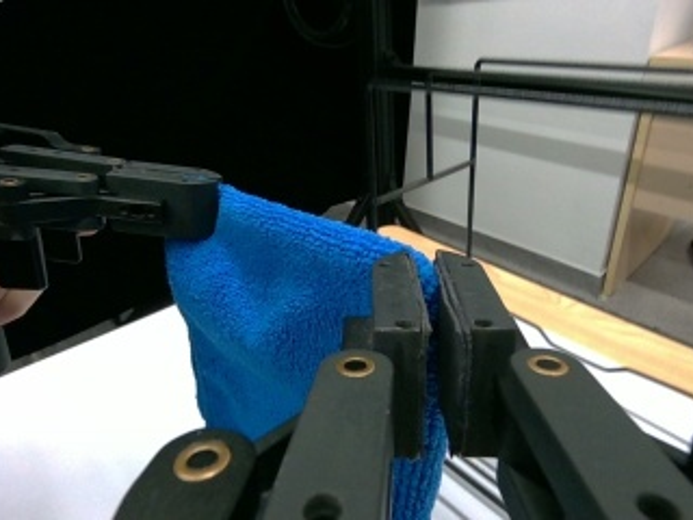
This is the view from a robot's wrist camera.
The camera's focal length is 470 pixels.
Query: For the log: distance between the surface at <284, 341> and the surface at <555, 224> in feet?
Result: roughly 5.1 ft
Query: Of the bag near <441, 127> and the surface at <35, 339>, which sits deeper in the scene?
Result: No bag in view, so I can't say.
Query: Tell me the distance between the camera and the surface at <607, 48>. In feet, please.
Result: That's 3.9 ft.
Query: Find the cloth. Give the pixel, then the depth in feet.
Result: <280, 315>, 0.5 ft
